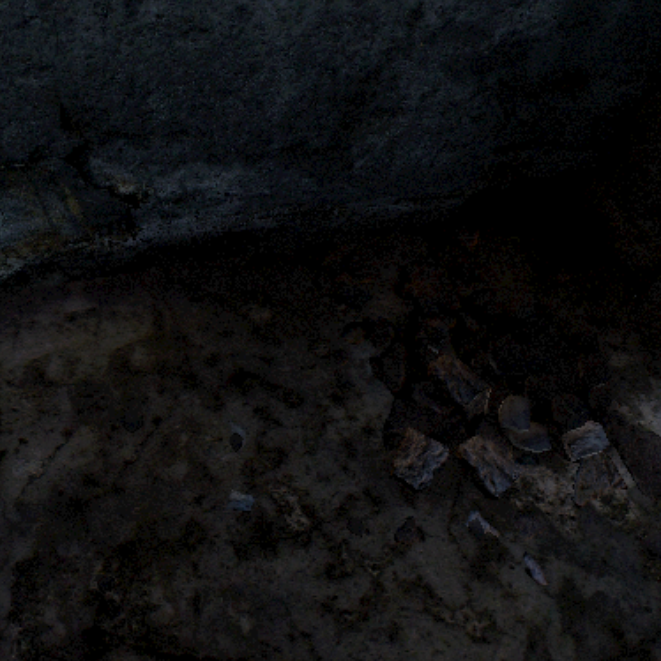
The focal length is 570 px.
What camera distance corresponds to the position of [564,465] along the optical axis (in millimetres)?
3930

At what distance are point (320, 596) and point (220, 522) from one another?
2.28 feet

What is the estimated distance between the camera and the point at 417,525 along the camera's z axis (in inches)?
139

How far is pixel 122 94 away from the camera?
9.66 feet

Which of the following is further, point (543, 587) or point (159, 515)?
point (543, 587)

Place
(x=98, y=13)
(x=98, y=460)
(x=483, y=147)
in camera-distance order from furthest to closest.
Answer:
1. (x=483, y=147)
2. (x=98, y=460)
3. (x=98, y=13)

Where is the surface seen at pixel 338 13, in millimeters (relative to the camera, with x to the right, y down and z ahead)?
(24, -1687, 3004)

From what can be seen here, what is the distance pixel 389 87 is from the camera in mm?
3530

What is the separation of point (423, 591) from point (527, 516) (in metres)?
0.82

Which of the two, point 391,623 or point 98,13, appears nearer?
point 98,13

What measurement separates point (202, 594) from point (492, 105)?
356 centimetres

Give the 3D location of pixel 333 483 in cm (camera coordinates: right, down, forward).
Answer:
(-1, 95, 357)

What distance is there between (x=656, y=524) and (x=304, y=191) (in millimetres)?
3070

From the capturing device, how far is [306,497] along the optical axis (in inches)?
138

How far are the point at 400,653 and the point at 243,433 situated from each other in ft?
4.87

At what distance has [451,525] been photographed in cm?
357

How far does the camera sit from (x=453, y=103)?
3815mm

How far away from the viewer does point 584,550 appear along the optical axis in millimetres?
3646

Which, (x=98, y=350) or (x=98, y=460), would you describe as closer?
(x=98, y=460)

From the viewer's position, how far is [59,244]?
3686 millimetres

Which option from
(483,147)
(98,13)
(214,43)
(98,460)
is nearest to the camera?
(98,13)

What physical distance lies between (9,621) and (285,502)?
1.63 metres

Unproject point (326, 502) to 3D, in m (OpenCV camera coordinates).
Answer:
(-0.05, 1.05, 3.50)
